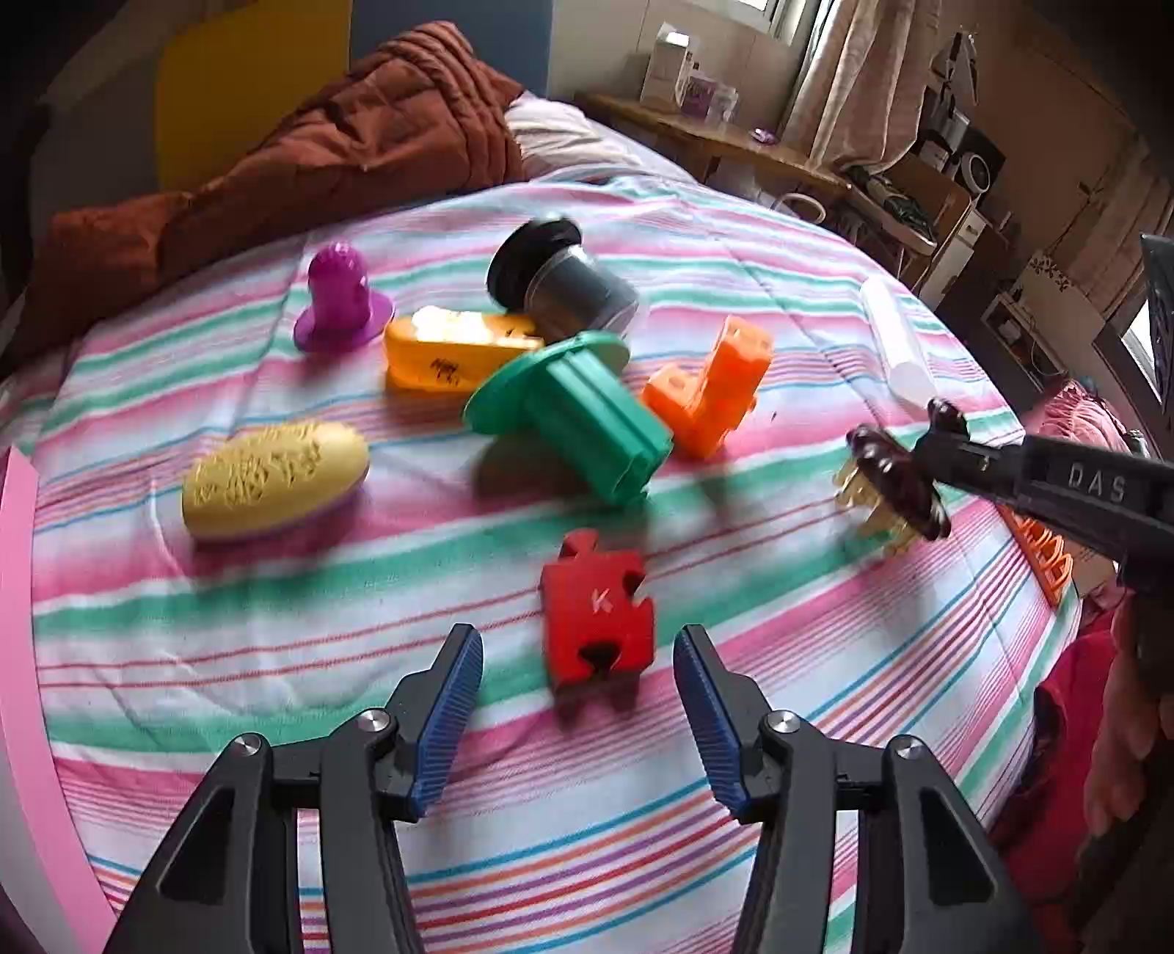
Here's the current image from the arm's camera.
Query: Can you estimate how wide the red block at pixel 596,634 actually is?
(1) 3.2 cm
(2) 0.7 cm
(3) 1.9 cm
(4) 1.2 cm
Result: (1)
